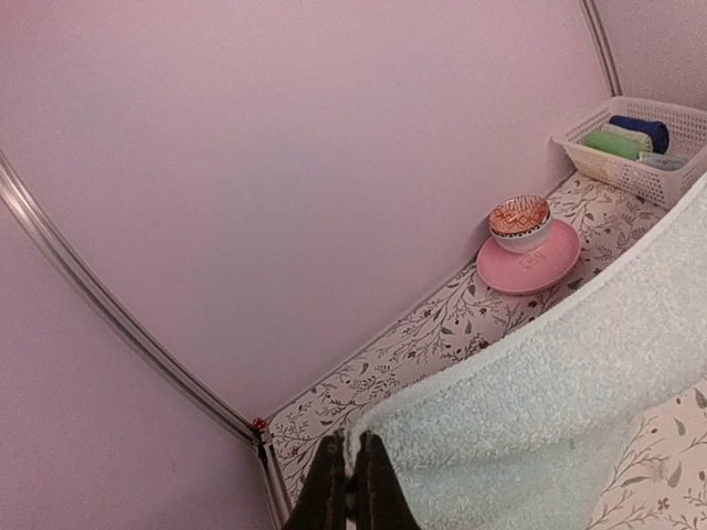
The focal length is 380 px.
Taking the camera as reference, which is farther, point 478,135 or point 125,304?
point 478,135

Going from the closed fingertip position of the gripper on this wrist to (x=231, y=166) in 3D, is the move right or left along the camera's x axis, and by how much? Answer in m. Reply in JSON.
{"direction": "left", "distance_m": 0.177}

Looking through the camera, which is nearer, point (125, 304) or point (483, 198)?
point (125, 304)

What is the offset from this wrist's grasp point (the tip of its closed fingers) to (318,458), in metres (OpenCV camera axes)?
(-0.008, -0.006, -0.015)

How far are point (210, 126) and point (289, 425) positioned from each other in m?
0.520

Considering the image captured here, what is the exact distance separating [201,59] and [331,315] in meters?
0.478

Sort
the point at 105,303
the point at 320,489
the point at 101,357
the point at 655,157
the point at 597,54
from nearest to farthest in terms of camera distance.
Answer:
the point at 320,489 → the point at 101,357 → the point at 105,303 → the point at 655,157 → the point at 597,54

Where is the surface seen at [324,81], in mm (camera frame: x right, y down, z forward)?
(-40, -275, 536)

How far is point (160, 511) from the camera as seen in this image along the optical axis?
33.2cm

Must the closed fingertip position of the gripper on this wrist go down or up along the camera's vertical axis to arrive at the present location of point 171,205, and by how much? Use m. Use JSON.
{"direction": "up", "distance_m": 0.132}

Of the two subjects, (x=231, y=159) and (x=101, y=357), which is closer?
(x=101, y=357)

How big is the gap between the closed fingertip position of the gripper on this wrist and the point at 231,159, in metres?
0.509

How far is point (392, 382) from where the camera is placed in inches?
23.53

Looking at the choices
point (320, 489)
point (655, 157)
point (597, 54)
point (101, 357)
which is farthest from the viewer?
point (597, 54)

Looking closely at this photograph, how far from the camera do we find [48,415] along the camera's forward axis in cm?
27.7

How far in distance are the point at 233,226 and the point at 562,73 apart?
2.527ft

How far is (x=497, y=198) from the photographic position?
0.723 meters

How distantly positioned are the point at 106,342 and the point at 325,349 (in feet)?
1.272

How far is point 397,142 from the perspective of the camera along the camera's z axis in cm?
61.2

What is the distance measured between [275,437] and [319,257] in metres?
0.337

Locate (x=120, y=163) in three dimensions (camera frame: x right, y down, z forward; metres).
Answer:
(-0.333, -0.139, 0.467)

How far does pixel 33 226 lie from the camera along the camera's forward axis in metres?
0.416

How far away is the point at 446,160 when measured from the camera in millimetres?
656

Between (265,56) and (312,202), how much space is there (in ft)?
0.790

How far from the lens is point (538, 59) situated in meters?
0.656

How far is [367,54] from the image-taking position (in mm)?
543

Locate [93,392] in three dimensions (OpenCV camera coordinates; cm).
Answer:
(-31.8, 16.5, 37.3)
